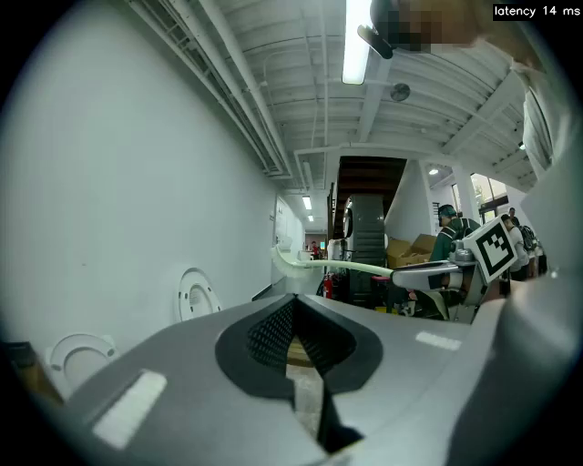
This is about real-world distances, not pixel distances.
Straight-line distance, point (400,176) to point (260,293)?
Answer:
About 10.5 ft
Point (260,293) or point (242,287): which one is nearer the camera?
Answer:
Point (242,287)
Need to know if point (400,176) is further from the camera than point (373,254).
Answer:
Yes
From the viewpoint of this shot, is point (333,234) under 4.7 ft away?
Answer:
No
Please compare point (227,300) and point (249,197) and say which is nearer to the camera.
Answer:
Point (227,300)
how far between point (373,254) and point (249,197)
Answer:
About 6.0 ft
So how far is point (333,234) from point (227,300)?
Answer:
About 9.3 ft
